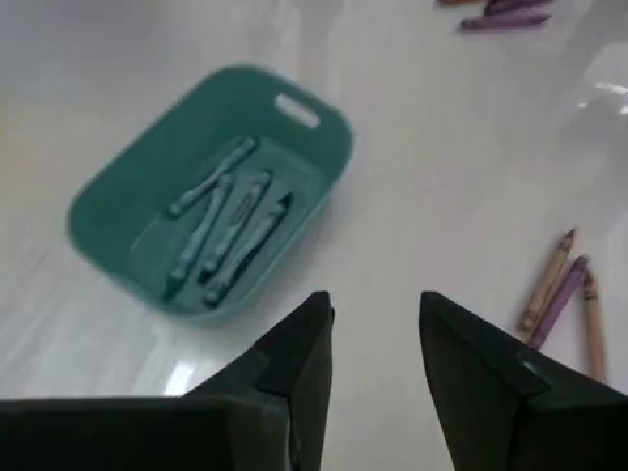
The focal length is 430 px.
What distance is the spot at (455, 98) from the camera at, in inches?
~14.2 in
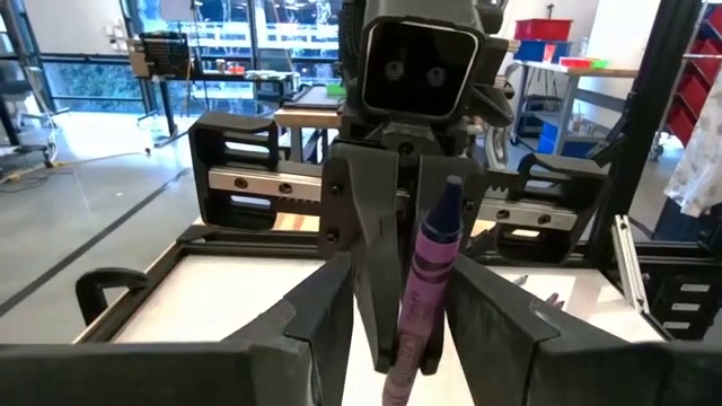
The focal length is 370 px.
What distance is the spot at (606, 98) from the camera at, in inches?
~128.8 in
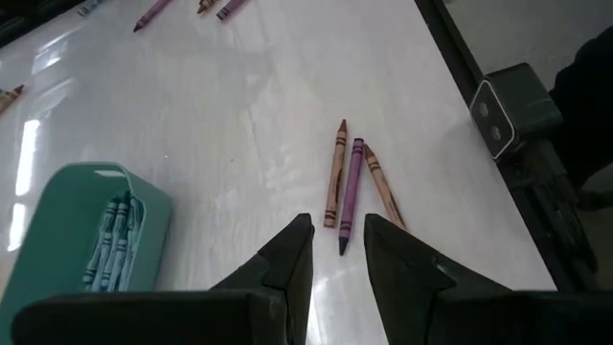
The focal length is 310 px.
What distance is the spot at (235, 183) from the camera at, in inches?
~11.4 in
